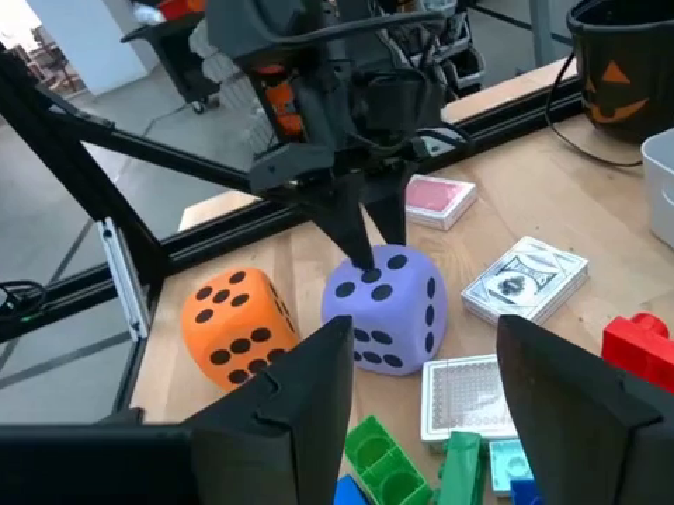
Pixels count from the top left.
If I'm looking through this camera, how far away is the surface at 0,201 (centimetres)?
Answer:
417.6
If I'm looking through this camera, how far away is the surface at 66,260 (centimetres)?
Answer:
279.2
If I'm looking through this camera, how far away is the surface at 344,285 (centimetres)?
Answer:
35.2
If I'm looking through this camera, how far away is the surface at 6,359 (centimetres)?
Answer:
233.6
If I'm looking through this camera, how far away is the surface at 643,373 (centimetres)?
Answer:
28.0
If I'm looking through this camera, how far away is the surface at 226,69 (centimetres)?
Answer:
252.3
